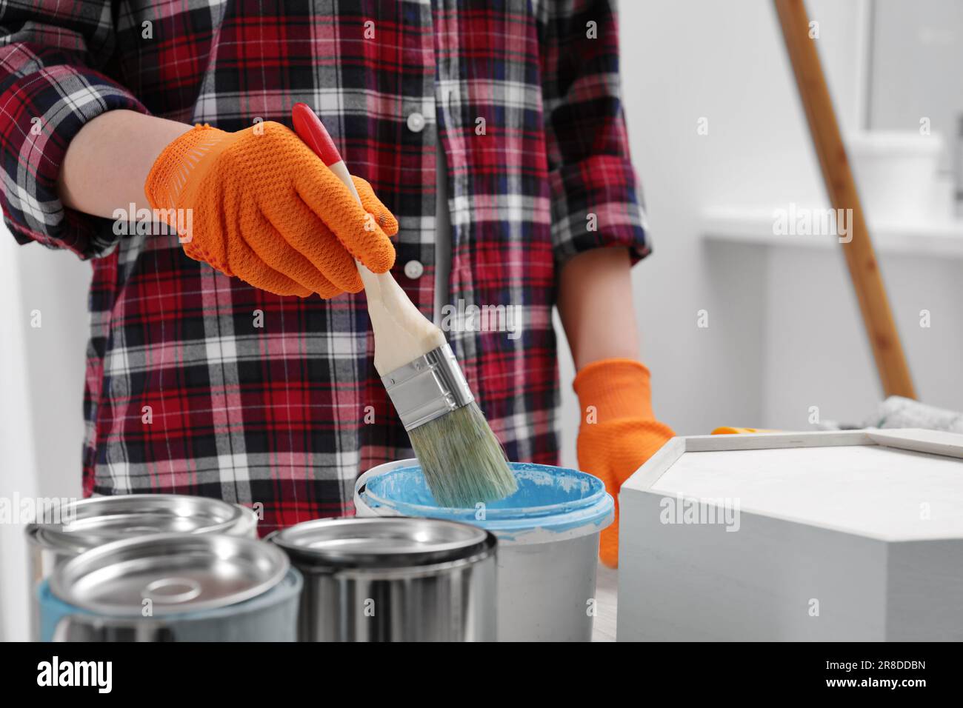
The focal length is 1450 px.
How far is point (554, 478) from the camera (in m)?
0.760
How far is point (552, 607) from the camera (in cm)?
67.7
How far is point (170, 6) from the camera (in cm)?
104.7
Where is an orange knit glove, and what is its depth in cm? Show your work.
Location: (269, 210)
Endpoints: (155, 162), (392, 262)
Span in pixels = √((392 − 155)² + (262 − 162)²) = 257 px
Actual span ≈ 14.4 cm
Depth = focal length × actual span ÷ span in pixels = 1450 × 14.4 ÷ 257 = 81.2 cm
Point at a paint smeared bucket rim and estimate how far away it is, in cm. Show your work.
Location: (503, 518)
Endpoints: (355, 494), (612, 512)
Span in pixels = √((612 − 355)² + (512 − 494)²) = 258 px
Actual span ≈ 12.1 cm
Depth = focal length × actual span ÷ span in pixels = 1450 × 12.1 ÷ 258 = 68.0 cm
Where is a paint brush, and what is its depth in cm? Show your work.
Location: (422, 375)
Endpoints: (298, 103), (482, 502)
Span in pixels = √((482 − 298)² + (502 − 103)²) = 439 px
Actual span ≈ 22.8 cm
Depth = focal length × actual span ÷ span in pixels = 1450 × 22.8 ÷ 439 = 75.3 cm
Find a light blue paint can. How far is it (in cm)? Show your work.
Location: (173, 592)
Endpoints: (37, 598), (301, 586)
Span in pixels = √((301 − 37)² + (598 − 586)²) = 264 px
Actual span ≈ 9.6 cm
Depth = focal length × actual span ÷ span in pixels = 1450 × 9.6 ÷ 264 = 52.7 cm
